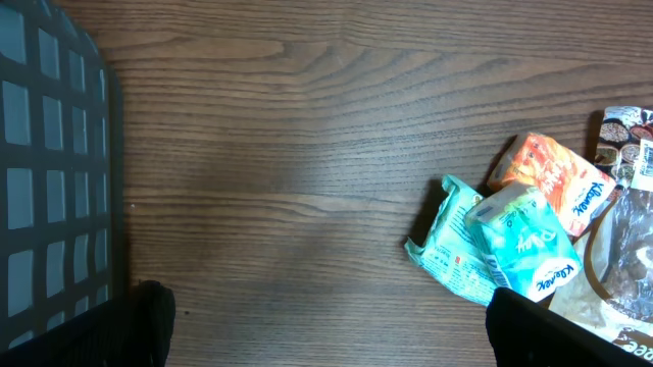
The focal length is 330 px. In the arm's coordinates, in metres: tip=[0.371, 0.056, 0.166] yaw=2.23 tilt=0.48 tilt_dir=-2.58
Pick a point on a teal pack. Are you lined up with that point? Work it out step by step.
Teal pack: at (513, 224)
Spot straight below the gripper: (316, 230)
Offset right in the image ≈ 0.131 m
Offset up in the image ≈ 0.010 m
Image right, in the arm's axes = (cos(yaw), sin(yaw)) = (cos(2.23), sin(2.23)) = (-0.612, 0.790)
Image up, in the arm's axes = (-sin(yaw), cos(yaw)) = (-0.790, -0.612)
Move = offset right × image right + offset up × image up = 0.131 × (-0.612, 0.790) + 0.010 × (-0.790, -0.612) = (-0.088, 0.097) m
Target = tip + move = (0.371, 0.056) + (-0.088, 0.097) = (0.283, 0.153) m
Length of the move = √((-0.088)² + 0.097²) = 0.131 m
Lined up (within 0.02 m)? 0.131 ≥ 0.02, so no
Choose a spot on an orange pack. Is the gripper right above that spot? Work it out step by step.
Orange pack: at (538, 163)
Spot straight below the gripper: (316, 230)
Offset right in the image ≈ 0.168 m
Offset up in the image ≈ 0.054 m
Image right, in the arm's axes = (cos(yaw), sin(yaw)) = (cos(2.23), sin(2.23)) = (-0.612, 0.790)
Image up, in the arm's axes = (-sin(yaw), cos(yaw)) = (-0.790, -0.612)
Move = offset right × image right + offset up × image up = 0.168 × (-0.612, 0.790) + 0.054 × (-0.790, -0.612) = (-0.145, 0.100) m
Target = tip + move = (0.371, 0.056) + (-0.145, 0.100) = (0.226, 0.156) m
Length of the move = √((-0.145)² + 0.100²) = 0.176 m
Lined up (within 0.02 m)? 0.176 ≥ 0.02, so no
